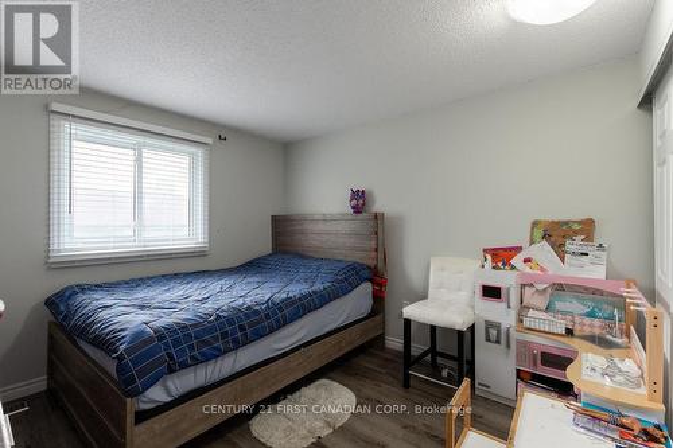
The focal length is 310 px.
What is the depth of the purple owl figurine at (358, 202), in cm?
333.8
